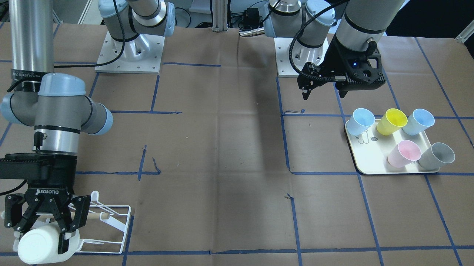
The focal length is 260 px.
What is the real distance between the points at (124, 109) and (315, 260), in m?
0.819
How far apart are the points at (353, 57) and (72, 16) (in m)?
2.833
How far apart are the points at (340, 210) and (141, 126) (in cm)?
73.3
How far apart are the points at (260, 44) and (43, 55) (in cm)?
81.2
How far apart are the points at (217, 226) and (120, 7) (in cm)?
79.9
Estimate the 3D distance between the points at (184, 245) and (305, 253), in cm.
34.8
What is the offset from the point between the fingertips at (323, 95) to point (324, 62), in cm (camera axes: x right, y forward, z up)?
-3.0, -9.8, 5.3
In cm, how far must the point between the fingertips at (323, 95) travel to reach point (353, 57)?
16.5
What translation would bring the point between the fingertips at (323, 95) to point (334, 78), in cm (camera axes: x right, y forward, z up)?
-3.7, -17.5, 0.3
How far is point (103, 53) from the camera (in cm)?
108.4
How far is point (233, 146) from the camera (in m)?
0.904
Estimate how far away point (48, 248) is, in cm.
44.8
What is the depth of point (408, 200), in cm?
83.9
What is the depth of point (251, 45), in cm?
113.4
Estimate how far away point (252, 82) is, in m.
1.054
